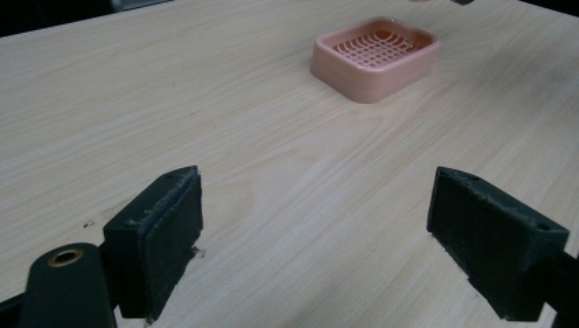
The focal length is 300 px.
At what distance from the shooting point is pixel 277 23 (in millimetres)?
389

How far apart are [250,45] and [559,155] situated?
318mm

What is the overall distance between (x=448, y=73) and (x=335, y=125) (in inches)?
6.60

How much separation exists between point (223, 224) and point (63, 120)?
17.5 cm

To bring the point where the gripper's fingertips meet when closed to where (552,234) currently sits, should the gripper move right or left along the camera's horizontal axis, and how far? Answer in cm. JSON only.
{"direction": "right", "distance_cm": 4.6}

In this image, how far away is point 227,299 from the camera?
0.521ft

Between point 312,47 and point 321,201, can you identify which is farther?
point 312,47

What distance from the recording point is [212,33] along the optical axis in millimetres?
363

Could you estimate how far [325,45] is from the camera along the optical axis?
28.9cm

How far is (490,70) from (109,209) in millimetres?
401

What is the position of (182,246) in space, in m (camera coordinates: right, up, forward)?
(-0.030, -0.023, 0.081)

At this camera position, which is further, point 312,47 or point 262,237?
point 312,47

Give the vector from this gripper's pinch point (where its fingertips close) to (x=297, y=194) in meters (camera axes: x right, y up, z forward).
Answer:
(-0.004, -0.014, 0.094)

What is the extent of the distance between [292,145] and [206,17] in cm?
26.3

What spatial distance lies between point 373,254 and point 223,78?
21.9cm

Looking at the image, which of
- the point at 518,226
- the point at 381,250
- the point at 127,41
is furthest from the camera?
the point at 127,41

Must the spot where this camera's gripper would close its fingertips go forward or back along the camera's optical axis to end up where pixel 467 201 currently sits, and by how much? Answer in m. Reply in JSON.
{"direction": "back", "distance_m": 0.033}

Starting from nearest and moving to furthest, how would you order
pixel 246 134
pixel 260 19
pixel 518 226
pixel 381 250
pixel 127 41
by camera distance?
pixel 518 226
pixel 381 250
pixel 246 134
pixel 127 41
pixel 260 19

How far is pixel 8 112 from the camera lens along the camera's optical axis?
0.815 ft

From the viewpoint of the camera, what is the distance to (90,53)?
318 millimetres

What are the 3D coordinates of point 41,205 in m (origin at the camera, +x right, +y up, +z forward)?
(-0.161, -0.027, 0.191)

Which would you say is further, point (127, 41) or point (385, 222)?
point (127, 41)

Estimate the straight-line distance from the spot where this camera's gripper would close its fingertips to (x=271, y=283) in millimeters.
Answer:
82

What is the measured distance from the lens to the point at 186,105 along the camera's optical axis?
26.7cm

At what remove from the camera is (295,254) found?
0.18 m

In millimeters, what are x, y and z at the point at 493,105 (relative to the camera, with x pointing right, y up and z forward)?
(201, 58, 290)

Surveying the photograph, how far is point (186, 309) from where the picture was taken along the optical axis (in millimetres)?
155
